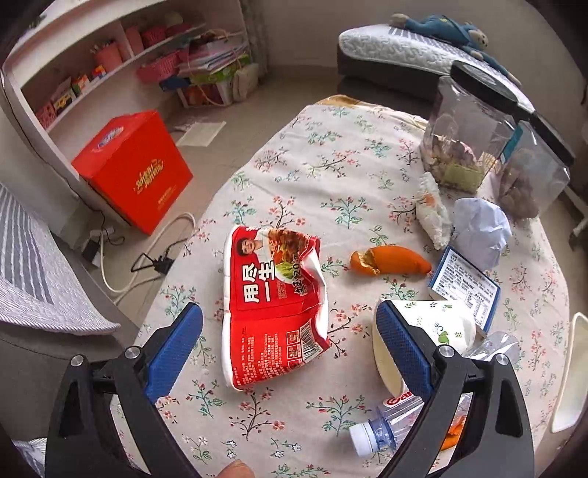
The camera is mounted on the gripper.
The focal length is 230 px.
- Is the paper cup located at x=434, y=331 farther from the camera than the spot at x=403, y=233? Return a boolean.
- false
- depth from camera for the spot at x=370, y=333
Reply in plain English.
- The camera is 19 centimetres from the spot at x=370, y=333.
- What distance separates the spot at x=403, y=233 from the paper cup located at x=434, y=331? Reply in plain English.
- Estimated: 12 centimetres.
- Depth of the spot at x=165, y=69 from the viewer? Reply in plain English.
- Depth: 67 centimetres.
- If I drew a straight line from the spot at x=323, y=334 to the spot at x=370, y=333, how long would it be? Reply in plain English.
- Best guess: 7 centimetres.
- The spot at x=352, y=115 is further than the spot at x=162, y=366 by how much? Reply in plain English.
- The spot at x=352, y=115 is farther by 26 centimetres.
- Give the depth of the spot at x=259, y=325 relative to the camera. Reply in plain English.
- 17 centimetres from the camera.
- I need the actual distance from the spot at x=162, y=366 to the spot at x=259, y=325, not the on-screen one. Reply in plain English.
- approx 11 centimetres
